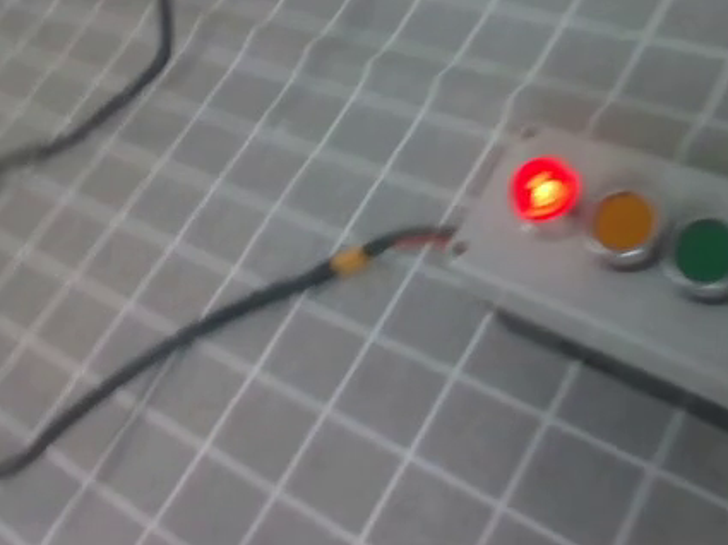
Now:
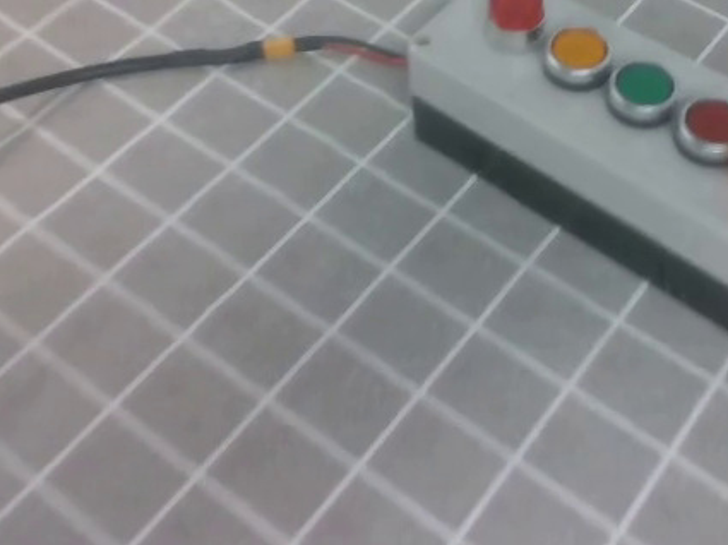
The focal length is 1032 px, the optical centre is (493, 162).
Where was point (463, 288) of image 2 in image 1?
[583, 510]
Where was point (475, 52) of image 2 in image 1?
[516, 249]
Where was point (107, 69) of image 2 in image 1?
[199, 327]
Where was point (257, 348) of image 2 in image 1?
out of view
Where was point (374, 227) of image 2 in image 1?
[477, 451]
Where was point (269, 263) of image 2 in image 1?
[378, 524]
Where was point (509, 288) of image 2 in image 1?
[635, 500]
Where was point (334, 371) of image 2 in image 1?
out of view
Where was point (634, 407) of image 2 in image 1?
out of view
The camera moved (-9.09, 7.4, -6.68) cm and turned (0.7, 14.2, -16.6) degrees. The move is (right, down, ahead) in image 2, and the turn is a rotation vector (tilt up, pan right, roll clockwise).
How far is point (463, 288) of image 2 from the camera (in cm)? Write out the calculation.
In image 1: (583, 510)
Lens distortion: small
Corrected for the turn = (583, 510) rotated by (-0.7, -14.2, 16.6) degrees = (220, 506)
Shift in x = 220 - 463 = -243 px
Pixels from centre = 220 - 493 = -273 px
Depth = (focal length * move right - pixels from centre * move ahead) / shift = (1032 * (-9.09) - (-273) * (-6.68)) / (-243) = (-9380.88 - 1823.64) / (-243) = -11204.52 / (-243) = 46.1 cm
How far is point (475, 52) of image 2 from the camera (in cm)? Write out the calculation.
In image 1: (516, 249)
Lens distortion: small
Corrected for the turn = (516, 249) rotated by (-0.7, -14.2, 16.6) degrees = (231, 230)
Shift in x = 231 - 475 = -244 px
Pixels from centre = 231 - 493 = -262 px
Depth = (focal length * move right - pixels from centre * move ahead) / shift = (1032 * (-9.09) - (-262) * (-6.68)) / (-244) = (-9380.88 - 1750.16) / (-244) = -11131.04 / (-244) = 45.6 cm
